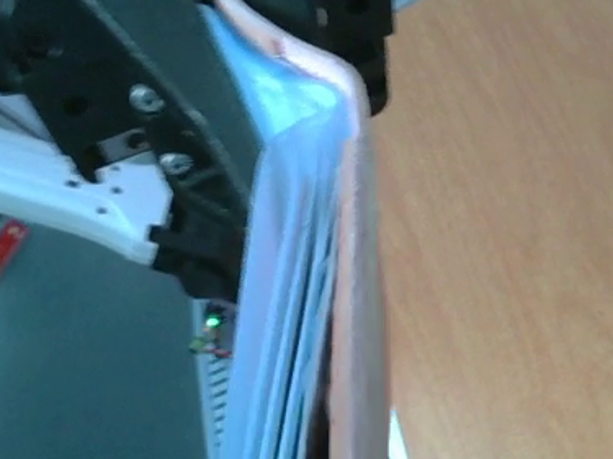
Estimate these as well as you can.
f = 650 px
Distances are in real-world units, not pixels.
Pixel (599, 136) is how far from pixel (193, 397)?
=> ~0.402 m
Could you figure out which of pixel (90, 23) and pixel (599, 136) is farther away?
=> I think pixel (599, 136).
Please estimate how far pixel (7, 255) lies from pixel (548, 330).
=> Around 0.674 m.
